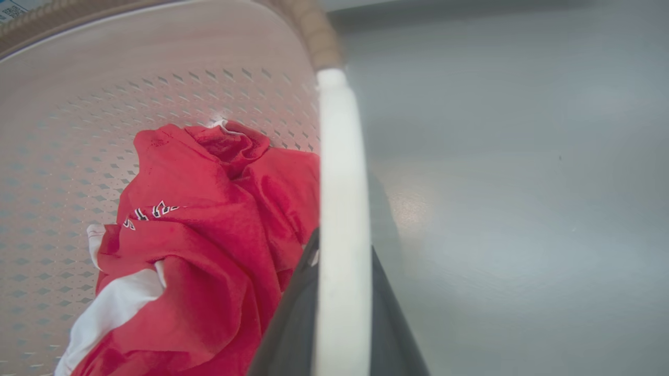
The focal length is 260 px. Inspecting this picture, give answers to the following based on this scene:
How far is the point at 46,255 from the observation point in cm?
18.6

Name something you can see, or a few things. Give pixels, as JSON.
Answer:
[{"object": "handle", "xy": [339, 183]}]
